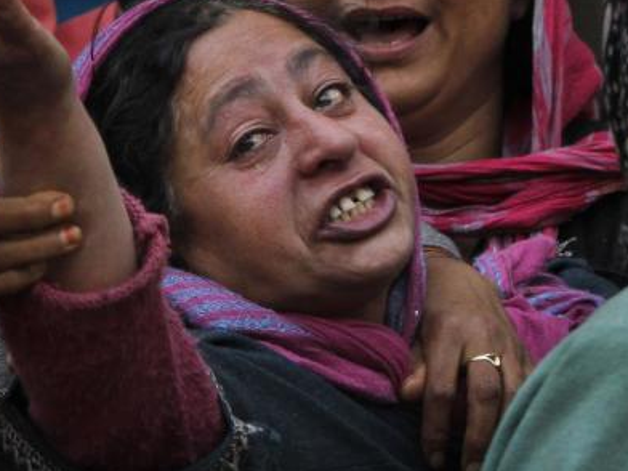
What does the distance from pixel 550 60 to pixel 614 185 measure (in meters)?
0.28

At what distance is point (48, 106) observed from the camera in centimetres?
217

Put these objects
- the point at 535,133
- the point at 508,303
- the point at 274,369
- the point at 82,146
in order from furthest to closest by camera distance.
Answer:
1. the point at 535,133
2. the point at 508,303
3. the point at 274,369
4. the point at 82,146

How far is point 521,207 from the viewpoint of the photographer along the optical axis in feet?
12.0

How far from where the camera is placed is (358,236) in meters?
2.75

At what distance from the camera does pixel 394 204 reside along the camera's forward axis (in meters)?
2.81

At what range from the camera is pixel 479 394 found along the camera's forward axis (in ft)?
8.84

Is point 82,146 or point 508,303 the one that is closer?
point 82,146

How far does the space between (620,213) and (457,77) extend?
1.21 feet

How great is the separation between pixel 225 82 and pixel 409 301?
36cm

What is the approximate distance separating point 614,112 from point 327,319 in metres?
0.72

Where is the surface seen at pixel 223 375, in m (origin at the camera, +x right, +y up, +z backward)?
(-0.10, -0.16, -2.57)

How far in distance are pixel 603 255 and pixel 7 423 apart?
1.49 m

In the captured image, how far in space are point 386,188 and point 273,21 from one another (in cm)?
28

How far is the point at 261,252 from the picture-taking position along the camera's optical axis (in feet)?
9.04

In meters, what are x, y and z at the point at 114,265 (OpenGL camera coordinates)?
(-0.20, -0.03, -2.27)

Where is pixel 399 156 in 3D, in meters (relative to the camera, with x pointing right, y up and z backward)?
(0.11, 0.10, -2.87)

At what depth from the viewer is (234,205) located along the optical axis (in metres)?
2.77

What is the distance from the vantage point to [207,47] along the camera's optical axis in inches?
113

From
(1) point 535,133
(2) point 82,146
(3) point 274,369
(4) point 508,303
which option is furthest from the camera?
(1) point 535,133

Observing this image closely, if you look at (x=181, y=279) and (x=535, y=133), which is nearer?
(x=181, y=279)

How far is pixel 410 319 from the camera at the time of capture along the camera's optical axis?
2867 mm
